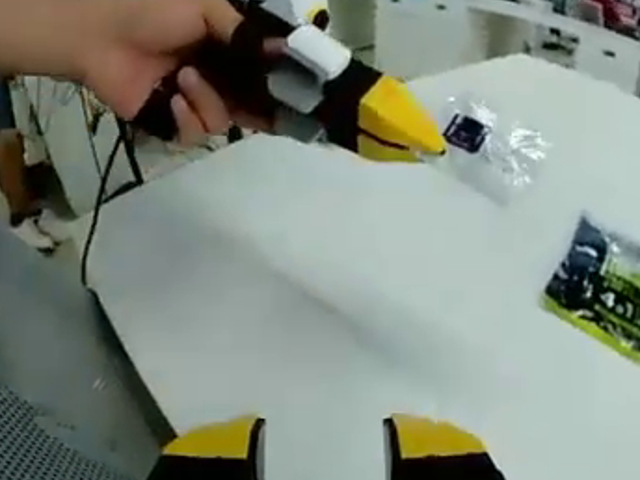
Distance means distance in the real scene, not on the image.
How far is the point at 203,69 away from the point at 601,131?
25.82 inches

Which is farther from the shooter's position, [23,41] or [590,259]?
[590,259]

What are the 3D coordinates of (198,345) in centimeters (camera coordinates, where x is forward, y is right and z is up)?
(25.8, -8.5, -7.3)

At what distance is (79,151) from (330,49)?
1838 millimetres

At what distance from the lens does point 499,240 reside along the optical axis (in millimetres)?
331

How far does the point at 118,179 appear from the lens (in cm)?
174.9

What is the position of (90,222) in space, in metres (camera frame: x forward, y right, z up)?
(0.374, -0.248, 0.020)

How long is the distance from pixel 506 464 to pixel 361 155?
0.657 feet

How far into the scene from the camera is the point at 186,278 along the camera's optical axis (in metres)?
0.308

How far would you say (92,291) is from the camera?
29.9cm

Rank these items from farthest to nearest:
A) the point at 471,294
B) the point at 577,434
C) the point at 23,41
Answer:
the point at 471,294 > the point at 577,434 > the point at 23,41

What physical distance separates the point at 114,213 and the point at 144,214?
0.134 feet

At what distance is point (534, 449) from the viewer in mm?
184

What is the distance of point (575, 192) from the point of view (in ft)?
1.278

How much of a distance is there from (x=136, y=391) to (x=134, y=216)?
207mm

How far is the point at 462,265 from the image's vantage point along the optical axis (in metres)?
0.308

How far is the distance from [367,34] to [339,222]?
393.9cm

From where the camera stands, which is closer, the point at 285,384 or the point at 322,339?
the point at 285,384

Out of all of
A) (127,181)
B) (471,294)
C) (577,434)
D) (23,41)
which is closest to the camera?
(23,41)

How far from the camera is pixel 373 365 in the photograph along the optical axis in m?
0.242

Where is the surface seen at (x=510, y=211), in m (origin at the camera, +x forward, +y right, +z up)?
(0.364, 0.192, 0.030)

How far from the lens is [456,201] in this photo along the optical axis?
1.240ft

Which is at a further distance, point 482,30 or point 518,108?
point 482,30
